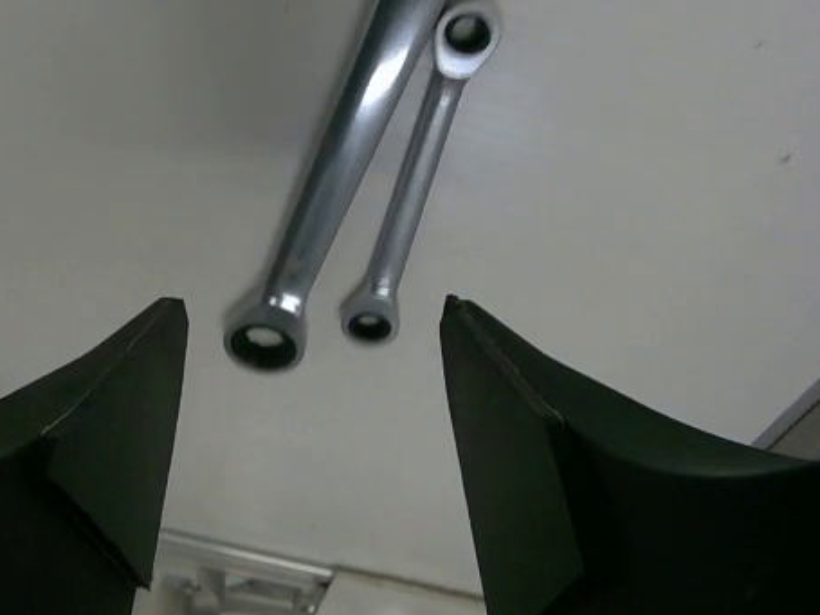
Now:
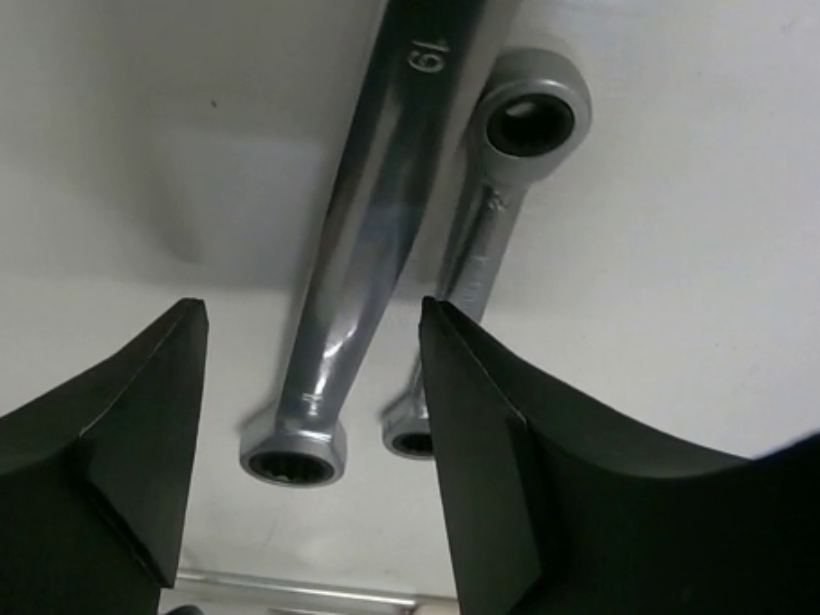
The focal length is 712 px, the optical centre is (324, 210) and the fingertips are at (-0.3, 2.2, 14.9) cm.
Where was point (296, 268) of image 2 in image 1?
[301, 147]
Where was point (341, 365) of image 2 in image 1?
[318, 248]
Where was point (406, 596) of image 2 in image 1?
[324, 565]
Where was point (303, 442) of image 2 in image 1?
[279, 314]
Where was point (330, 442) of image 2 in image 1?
[301, 320]
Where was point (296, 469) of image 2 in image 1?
[265, 351]
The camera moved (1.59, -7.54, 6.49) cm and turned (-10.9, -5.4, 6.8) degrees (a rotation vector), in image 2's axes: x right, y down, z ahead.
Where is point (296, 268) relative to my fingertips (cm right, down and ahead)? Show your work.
Same point in image 1: (301, 147)
Lens distortion: small
With the camera's turn undone = (301, 147) rotated by (10.9, 5.4, -6.8) degrees = (353, 6)
Shift in y = 6 - 268 = -262 px
Pixels from centre = 6 - 210 = -204 px
Depth = (focal length * move down - pixels from centre * move ahead) / shift = (712 * (-7.54) - (-204) * 6.49) / (-262) = (-5368.48 - (-1323.96)) / (-262) = -4044.52 / (-262) = 15.4 cm
Right of the camera = (x - centre x) * depth / focal length = (296 - 324) * 15.4 / 712 = -0.6 cm
Down from the camera = (y - centre y) * depth / focal length = (268 - 210) * 15.4 / 712 = 1.3 cm
Offset = (right, down, depth) - fingertips = (-0.6, 1.3, 15.4) - (-0.3, 2.2, 14.9) = (-0.3, -0.9, 0.5) cm
Between the fingers? maybe
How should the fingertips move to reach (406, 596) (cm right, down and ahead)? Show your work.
Same point in image 1: (324, 565)
Lens distortion: small
With the camera's turn undone = (324, 565) rotated by (10.9, 5.4, -6.8) degrees = (421, 405)
Shift in y = 405 - 596 = -191 px
Pixels from centre = 405 - 210 = 195 px
Depth = (focal length * move down - pixels from centre * move ahead) / shift = (712 * (-7.54) - 195 * 6.49) / (-191) = (-5368.48 - 1265.55) / (-191) = -6634.03 / (-191) = 34.7 cm
Right of the camera = (x - centre x) * depth / focal length = (406 - 324) * 34.7 / 712 = 4.0 cm
Down from the camera = (y - centre y) * depth / focal length = (596 - 210) * 34.7 / 712 = 18.8 cm
Offset = (right, down, depth) - fingertips = (4.0, 18.8, 34.7) - (-0.3, 2.2, 14.9) = (4.3, 16.6, 19.8) cm
Between the fingers? no
